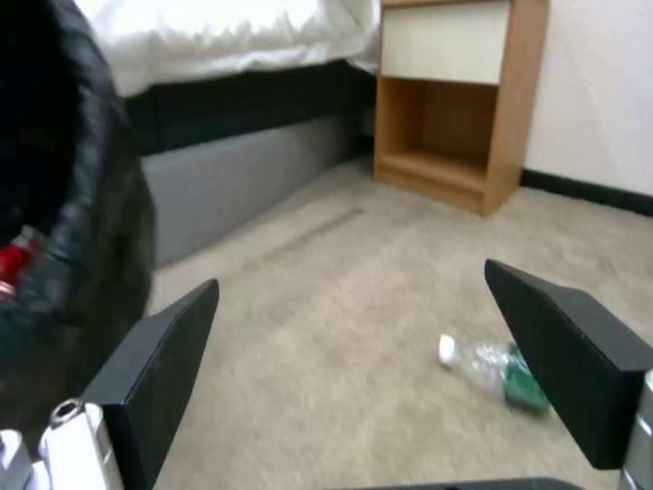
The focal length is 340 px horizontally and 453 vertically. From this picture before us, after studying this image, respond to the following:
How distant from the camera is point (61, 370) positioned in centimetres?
22.6

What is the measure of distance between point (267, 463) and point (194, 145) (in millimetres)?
578

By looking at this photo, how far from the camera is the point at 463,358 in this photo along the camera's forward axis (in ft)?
1.63

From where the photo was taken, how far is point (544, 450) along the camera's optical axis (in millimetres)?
409

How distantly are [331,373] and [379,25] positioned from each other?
861 millimetres

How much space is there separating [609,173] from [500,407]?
0.86m

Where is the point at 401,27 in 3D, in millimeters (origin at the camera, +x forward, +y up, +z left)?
(994, 475, -224)

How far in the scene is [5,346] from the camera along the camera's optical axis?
0.655 feet

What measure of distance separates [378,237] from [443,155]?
0.49 meters

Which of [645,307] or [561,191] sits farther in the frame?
[561,191]

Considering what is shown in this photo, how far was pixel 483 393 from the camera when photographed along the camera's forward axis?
48.4cm

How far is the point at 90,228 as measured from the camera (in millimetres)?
227

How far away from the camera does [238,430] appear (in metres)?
0.44

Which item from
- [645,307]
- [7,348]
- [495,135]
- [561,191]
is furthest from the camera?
[561,191]

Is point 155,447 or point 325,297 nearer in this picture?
point 155,447

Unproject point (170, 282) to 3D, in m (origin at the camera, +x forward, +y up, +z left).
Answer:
(0.714, -0.067, 0.333)

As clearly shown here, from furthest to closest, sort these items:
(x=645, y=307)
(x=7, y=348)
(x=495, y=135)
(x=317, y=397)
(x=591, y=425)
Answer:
(x=495, y=135) > (x=645, y=307) > (x=317, y=397) > (x=7, y=348) > (x=591, y=425)

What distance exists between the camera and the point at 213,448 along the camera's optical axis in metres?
0.42

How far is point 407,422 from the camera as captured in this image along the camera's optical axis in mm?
452

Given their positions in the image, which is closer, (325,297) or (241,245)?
(325,297)

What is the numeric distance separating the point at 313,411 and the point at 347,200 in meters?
0.66

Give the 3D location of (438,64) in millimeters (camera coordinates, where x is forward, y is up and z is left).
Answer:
(945, 374, -316)

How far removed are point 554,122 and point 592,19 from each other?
0.22 metres
